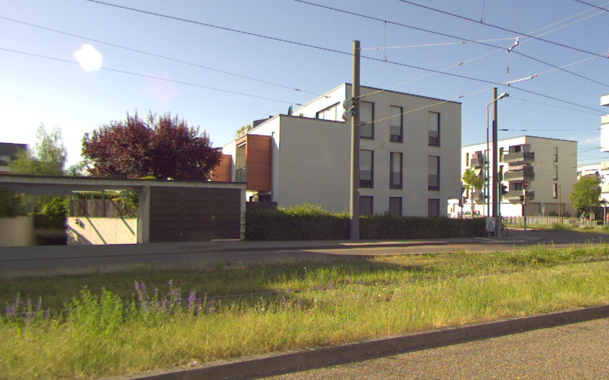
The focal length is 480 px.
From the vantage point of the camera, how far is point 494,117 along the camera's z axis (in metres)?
32.6

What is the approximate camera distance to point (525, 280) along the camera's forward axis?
27.5 ft

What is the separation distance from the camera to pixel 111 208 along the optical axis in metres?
28.3

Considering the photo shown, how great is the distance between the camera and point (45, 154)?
5605 cm

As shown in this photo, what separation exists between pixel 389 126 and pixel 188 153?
12.5 metres

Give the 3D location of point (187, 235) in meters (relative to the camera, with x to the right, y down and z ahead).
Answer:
(-5.06, 1.93, 21.66)

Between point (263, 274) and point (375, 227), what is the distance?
15.8 metres

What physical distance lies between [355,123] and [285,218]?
603cm

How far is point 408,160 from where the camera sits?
102 ft

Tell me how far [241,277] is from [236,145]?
21.1m

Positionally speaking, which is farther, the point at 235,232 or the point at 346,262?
the point at 235,232

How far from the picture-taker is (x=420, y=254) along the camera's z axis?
1437cm

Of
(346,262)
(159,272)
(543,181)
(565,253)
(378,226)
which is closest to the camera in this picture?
(159,272)

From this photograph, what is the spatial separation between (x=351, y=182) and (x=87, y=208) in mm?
16084

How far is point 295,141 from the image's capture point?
27659 mm

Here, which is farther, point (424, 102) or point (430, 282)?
point (424, 102)

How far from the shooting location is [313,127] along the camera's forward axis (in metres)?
28.2

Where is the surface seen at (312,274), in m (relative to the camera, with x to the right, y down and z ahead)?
(0.17, 1.72, 10.09)

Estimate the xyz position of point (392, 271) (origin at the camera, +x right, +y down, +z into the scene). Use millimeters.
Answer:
(2020, 1792, 10694)

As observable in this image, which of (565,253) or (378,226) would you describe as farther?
(378,226)

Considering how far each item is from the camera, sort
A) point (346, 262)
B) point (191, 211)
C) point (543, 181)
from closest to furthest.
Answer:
point (346, 262) < point (191, 211) < point (543, 181)

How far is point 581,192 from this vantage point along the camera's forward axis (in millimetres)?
64021

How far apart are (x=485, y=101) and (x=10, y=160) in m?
47.9
